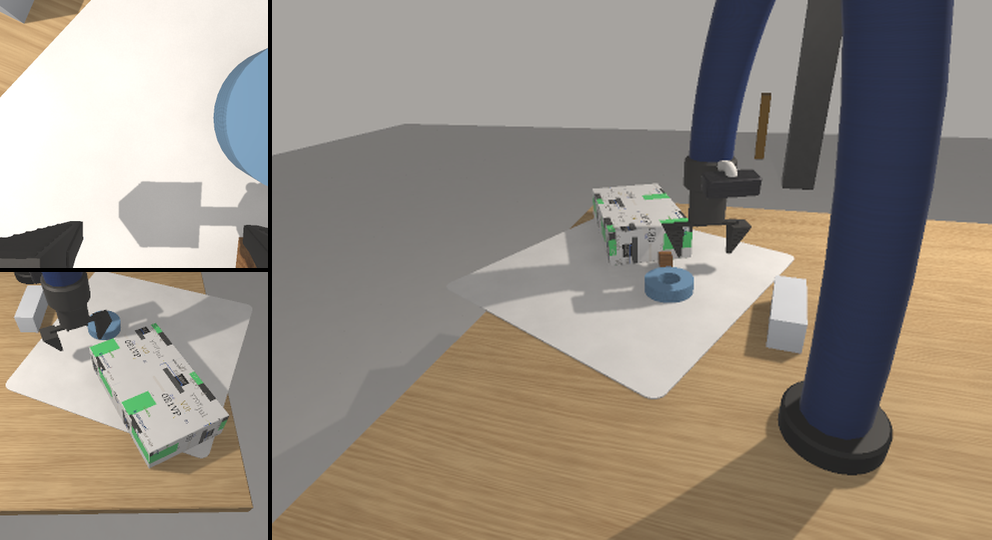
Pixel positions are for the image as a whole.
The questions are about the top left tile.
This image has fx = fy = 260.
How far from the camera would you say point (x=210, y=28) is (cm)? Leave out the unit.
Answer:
13.1
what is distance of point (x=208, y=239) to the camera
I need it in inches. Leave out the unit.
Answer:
5.6
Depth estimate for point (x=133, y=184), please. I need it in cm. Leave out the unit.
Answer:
14.0
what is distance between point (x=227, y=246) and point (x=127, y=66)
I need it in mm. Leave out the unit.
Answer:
109
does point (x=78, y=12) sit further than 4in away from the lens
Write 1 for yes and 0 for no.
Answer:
1
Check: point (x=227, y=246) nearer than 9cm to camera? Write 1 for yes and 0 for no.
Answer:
0
